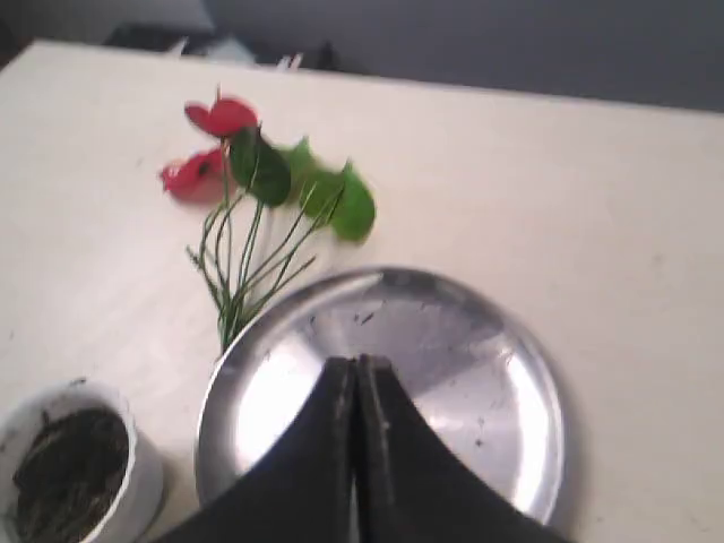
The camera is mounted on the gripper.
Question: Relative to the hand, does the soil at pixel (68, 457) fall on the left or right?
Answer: left

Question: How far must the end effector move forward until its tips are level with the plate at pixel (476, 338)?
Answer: 0.273 metres

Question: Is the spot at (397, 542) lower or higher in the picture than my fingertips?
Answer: lower

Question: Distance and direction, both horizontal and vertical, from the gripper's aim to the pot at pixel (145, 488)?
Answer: left 0.139 metres, down 0.207 metres

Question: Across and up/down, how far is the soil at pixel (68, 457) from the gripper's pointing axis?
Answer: left 0.195 metres, down 0.195 metres

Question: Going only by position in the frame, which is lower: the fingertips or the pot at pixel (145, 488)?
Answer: the pot at pixel (145, 488)

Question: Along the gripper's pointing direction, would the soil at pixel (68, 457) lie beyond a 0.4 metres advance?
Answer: no

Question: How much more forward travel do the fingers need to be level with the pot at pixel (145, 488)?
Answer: 0.193 metres

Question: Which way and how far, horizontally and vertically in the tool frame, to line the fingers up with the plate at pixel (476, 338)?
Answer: right 0.092 metres, down 0.143 metres

